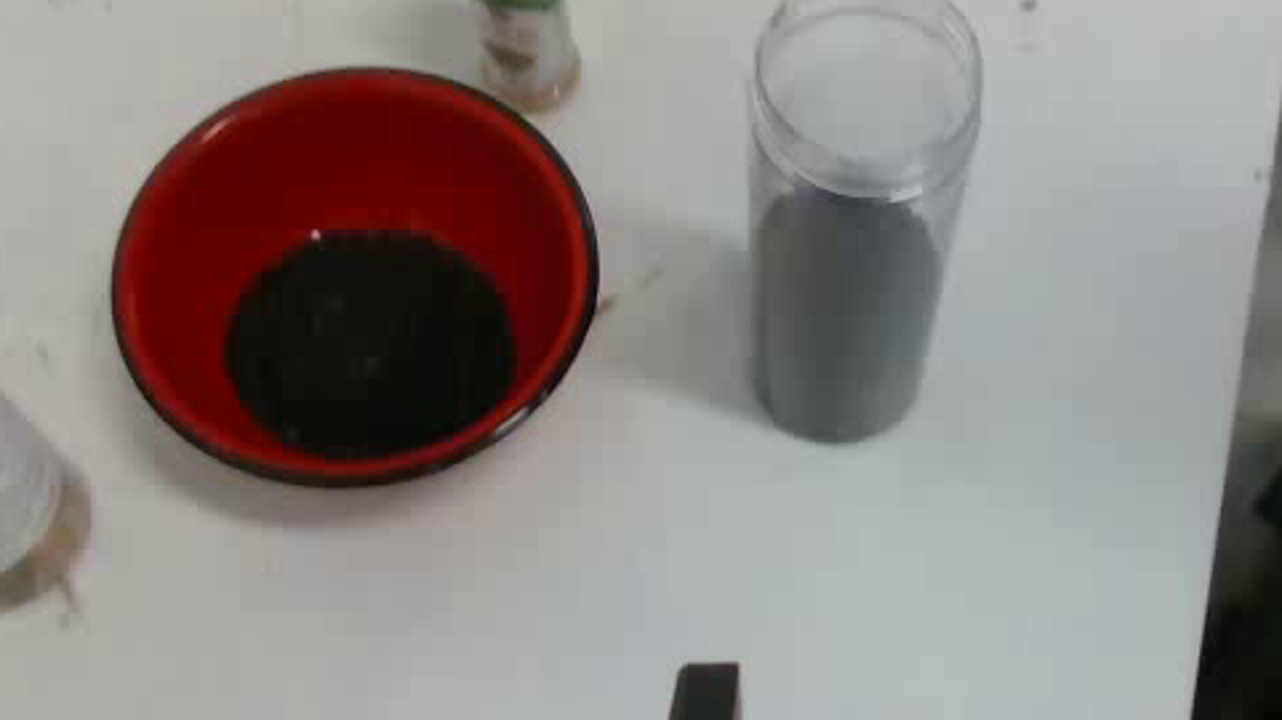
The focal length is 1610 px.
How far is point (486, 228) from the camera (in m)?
0.59
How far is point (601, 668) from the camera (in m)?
0.56
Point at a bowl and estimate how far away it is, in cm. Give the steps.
Position in the image: (539, 196)
Endpoints: (110, 277), (598, 277)
Apparent size = 598 − 110 = 488 px
Actual size ≈ 15.4 cm
Depth = focal length × actual size ÷ apparent size = 1610 × 15.4 ÷ 488 = 50.8 cm
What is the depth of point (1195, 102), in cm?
65.6
